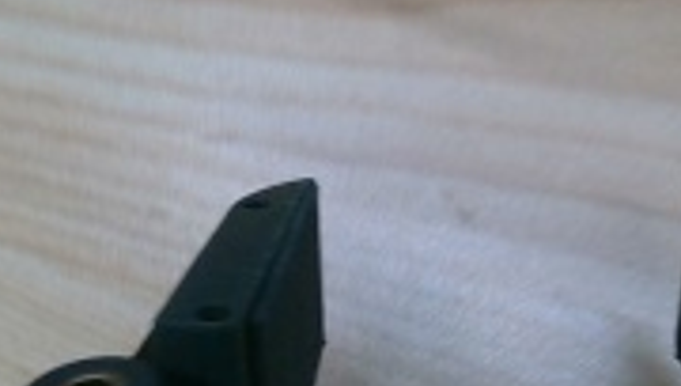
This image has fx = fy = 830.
(1) Please estimate how far the surface at column 274, row 62 lies from the surface at column 580, row 293.
Solution: roughly 0.063 m
(2) How far from the camera would you say the surface at column 629, row 187 is?
Solution: roughly 0.121 m
(3) Can you tell me whether the surface at column 580, row 293 or the surface at column 274, row 62 is closer to the camera?
Solution: the surface at column 580, row 293
(4) Work out how far the surface at column 62, row 153 is from the camera's viewpoint.
Solution: roughly 0.135 m
(5) Estimate, in the real 3D scene, the distance from the surface at column 300, row 107 to the surface at column 497, row 198.
Solution: roughly 0.035 m
(6) Given the surface at column 497, row 198 and the surface at column 17, row 62, return the one farther from the camera.
Solution: the surface at column 17, row 62
(7) What's the range from the camera to the surface at column 300, row 107?
Solution: roughly 0.135 m
